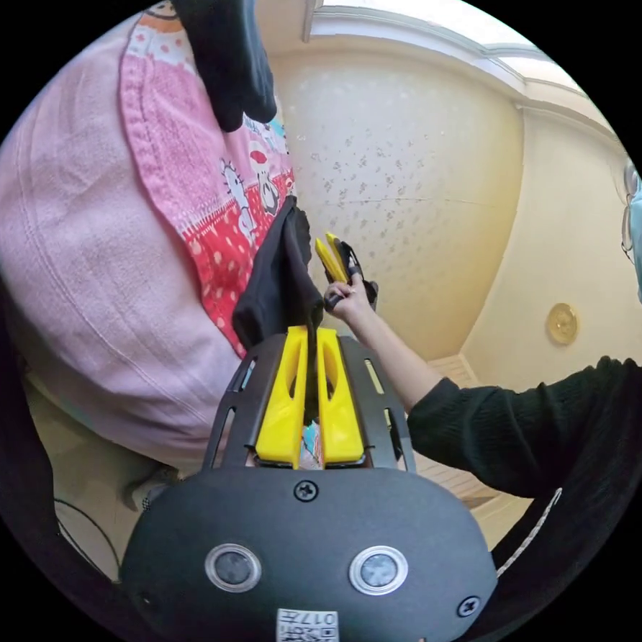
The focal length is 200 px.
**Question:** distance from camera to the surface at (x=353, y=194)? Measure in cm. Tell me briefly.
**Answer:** Maybe 118 cm.

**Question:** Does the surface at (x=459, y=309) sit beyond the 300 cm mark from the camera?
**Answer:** Nope

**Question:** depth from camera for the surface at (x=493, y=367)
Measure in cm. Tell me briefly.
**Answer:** Its depth is about 178 cm.

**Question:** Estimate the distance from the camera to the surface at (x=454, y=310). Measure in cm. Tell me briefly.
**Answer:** That's 187 cm.

